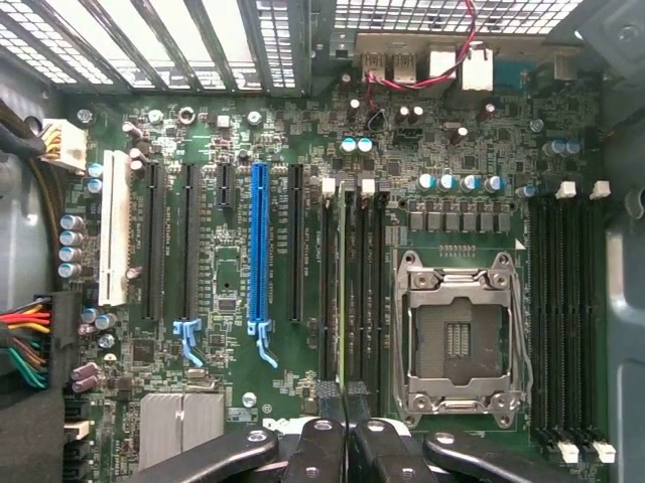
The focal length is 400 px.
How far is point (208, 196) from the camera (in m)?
0.23
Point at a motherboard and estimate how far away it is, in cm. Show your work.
Location: (399, 244)
Opposite edges: (65, 278), (603, 275)
Size in the image = √((603 - 65)² + (278 - 275)²) = 538 px
Real size ≈ 31.8 cm
Distance from the camera = focal length × real size / size in the image = 400 × 31.8 / 538 = 23.6 cm
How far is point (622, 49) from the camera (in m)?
0.18
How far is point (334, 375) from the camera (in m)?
0.23
